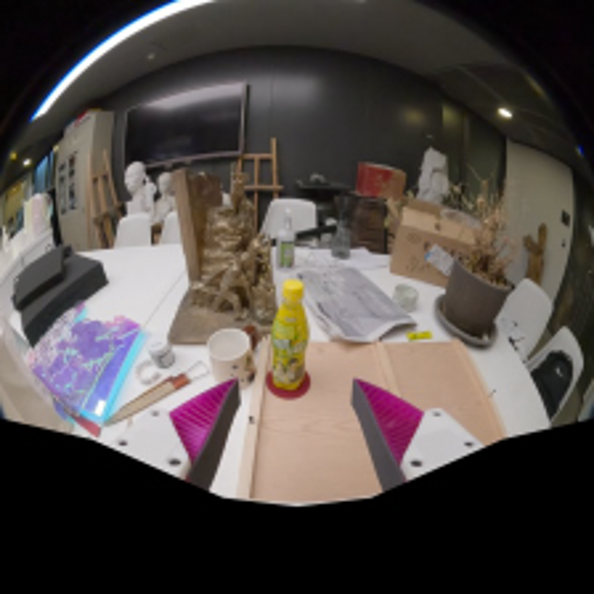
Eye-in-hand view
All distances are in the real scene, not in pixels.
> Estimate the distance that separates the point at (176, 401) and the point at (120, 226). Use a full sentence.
The estimated distance from the point at (120, 226) to the point at (176, 401) is 1.743 m.
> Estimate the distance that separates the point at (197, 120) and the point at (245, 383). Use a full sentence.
The estimated distance from the point at (245, 383) to the point at (197, 120) is 2.479 m.
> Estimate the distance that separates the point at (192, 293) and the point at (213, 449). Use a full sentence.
The estimated distance from the point at (213, 449) to the point at (192, 293) is 0.556 m.
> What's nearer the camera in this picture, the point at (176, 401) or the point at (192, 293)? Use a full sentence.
Between the point at (176, 401) and the point at (192, 293), the one that comes first in depth is the point at (176, 401).
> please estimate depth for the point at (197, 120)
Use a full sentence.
The distance between the lens and the point at (197, 120) is 1.656 m.
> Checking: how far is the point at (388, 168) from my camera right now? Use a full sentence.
The point at (388, 168) has a depth from the camera of 1.811 m.
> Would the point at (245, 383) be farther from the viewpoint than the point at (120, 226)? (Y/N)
N.
